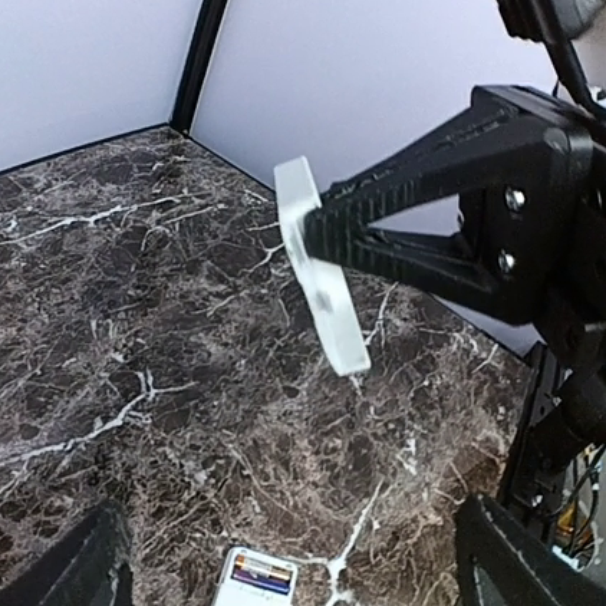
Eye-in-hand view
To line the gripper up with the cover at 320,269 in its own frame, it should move 0.3 inches to the right and 1.0 inches up.
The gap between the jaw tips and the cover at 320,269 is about 3.0 inches.
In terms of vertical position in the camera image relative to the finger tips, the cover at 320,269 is further up.
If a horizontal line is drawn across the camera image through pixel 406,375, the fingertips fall below it.
